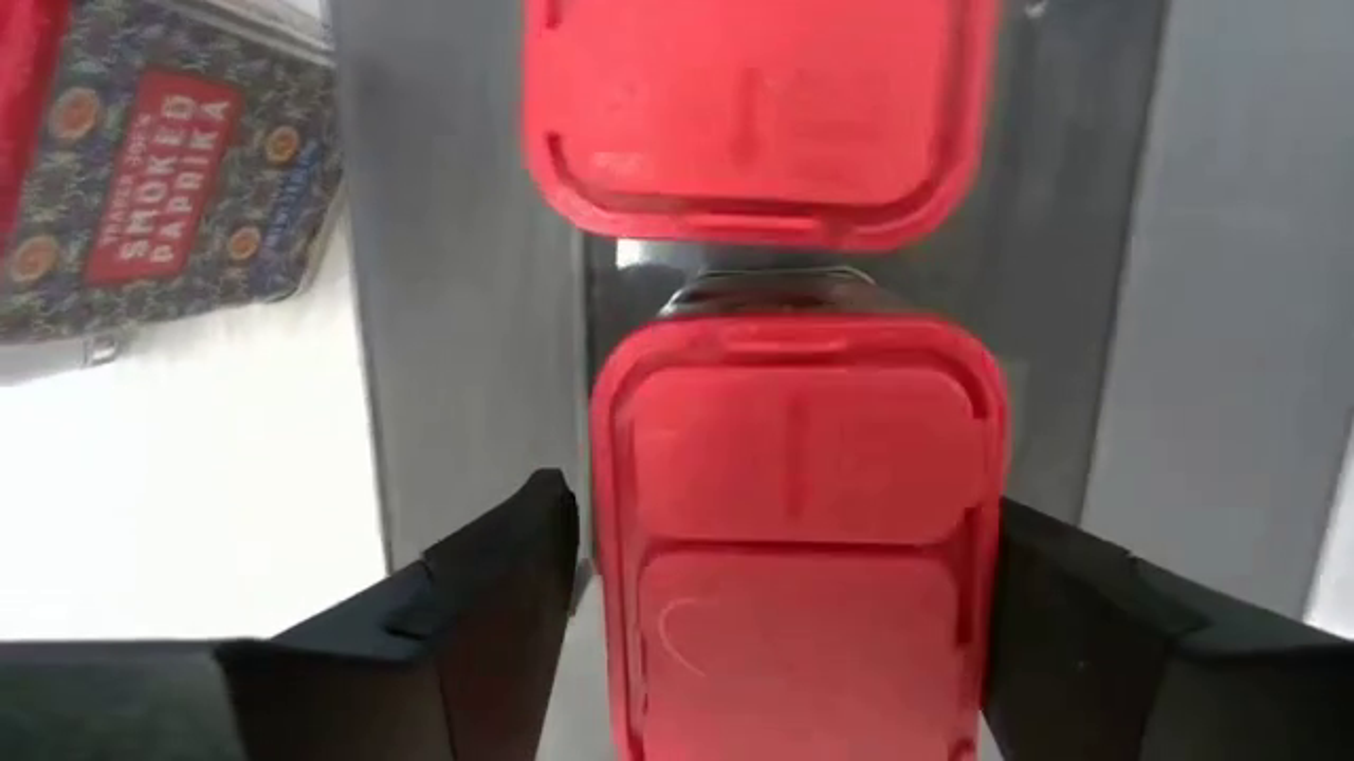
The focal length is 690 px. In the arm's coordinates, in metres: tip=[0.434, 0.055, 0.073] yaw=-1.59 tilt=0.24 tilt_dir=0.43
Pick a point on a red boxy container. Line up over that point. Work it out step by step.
Red boxy container: at (794, 529)
Where the gripper would land: (746, 509)
Error right in the image ≈ 0.006 m
Error up in the image ≈ 0.007 m, ignoring height (the point only appears below the landing spot because of the viewpoint)
Image right, in the arm's axes = (cos(yaw), sin(yaw)) = (cos(-1.59), sin(-1.59)) = (-0.019, -1.000)
Image up, in the arm's axes = (-sin(yaw), cos(yaw)) = (1.000, -0.019)
Move = error right × image right + error up × image up = 0.006 × (-0.019, -1.000) + 0.007 × (1.000, -0.019) = (0.007, -0.006) m
New position = tip + move = (0.434, 0.055) + (0.007, -0.006) = (0.441, 0.049) m
Length of the move = √(0.007² + (-0.006)²) = 0.009 m
Lined up before moving (within 0.02 m)? 0.009 < 0.02, so yes
